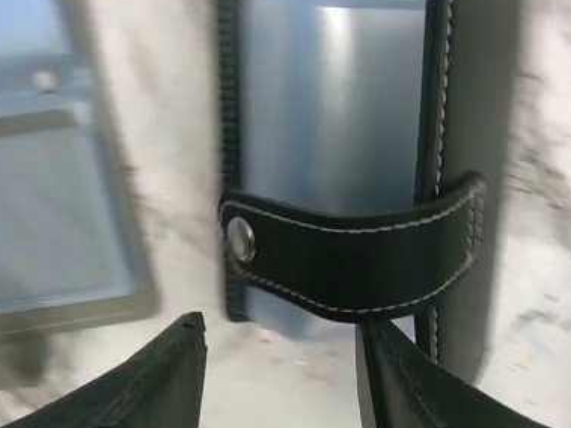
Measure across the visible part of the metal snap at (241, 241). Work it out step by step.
Physical span ≈ 1.0 cm
Edge pixels: (234, 217), (248, 262)
Span in pixels = √((248 − 234)² + (262 − 217)²) = 47 px
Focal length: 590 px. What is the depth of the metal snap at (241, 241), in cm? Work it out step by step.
Distance from the camera = focal length × physical span ÷ span in pixels = 590 × 1.0 ÷ 47 = 12.6 cm
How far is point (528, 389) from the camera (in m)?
0.22
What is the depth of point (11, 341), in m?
0.19
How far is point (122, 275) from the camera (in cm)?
18.3
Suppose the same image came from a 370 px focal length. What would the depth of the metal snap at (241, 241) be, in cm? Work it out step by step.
Distance from the camera = focal length × physical span ÷ span in pixels = 370 × 1.0 ÷ 47 = 7.9 cm
